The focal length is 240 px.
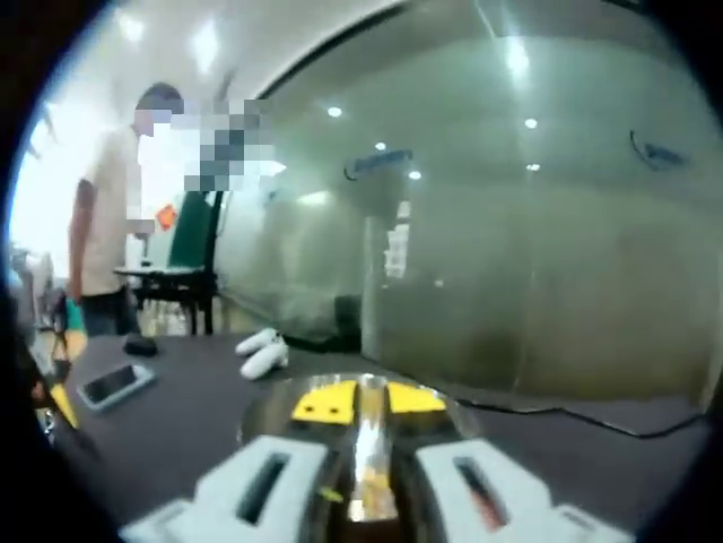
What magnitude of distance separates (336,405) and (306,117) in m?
1.139

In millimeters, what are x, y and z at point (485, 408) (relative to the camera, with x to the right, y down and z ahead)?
(189, 227, 318)

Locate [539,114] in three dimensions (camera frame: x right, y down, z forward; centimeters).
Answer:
(35.6, -33.8, 32.4)

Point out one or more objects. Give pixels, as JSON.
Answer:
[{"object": "person", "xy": [113, 226]}, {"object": "phone", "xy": [113, 385]}, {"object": "bowl", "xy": [271, 410]}]

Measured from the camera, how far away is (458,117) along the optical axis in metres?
0.456

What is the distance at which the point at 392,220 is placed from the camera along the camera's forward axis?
0.575m

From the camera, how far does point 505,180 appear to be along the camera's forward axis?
39.5 centimetres

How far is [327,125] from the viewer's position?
0.771 m

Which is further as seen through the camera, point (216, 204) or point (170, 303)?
point (170, 303)

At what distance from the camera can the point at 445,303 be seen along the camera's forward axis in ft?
1.584

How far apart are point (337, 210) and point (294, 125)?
64.4 centimetres

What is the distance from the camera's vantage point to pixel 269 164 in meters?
1.052

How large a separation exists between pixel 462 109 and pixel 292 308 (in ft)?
2.766

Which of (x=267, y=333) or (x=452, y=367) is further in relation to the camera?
(x=267, y=333)

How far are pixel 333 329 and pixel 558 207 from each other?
0.659 metres

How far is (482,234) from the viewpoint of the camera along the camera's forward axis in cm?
43.2

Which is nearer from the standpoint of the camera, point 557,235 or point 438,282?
point 557,235

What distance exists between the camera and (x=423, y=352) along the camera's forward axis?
513mm
